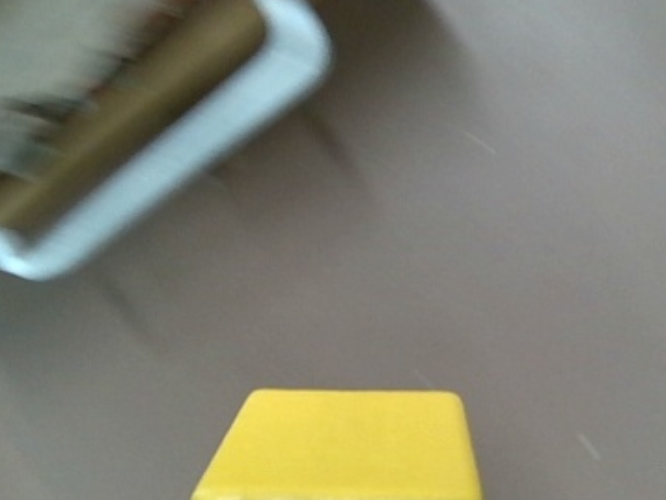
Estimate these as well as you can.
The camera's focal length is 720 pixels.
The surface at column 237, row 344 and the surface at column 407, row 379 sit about 106 millimetres from each other.
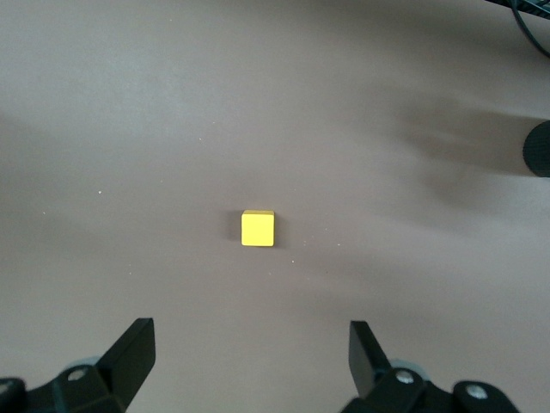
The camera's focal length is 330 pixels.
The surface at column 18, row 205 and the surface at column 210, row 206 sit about 323 millimetres from each other.
